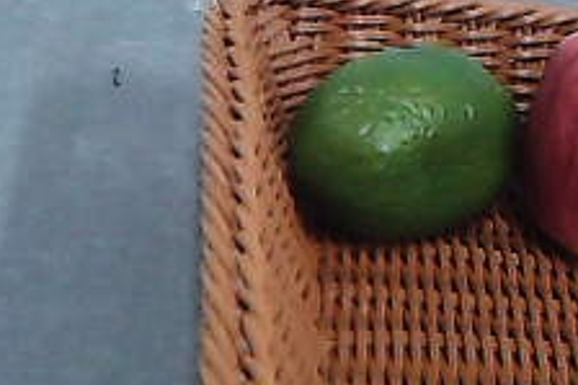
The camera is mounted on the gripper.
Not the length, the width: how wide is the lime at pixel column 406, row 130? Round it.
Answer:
7 cm.
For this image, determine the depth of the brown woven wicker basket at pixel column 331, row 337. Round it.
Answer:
32 cm.
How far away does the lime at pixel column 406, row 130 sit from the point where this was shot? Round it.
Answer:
34 cm.
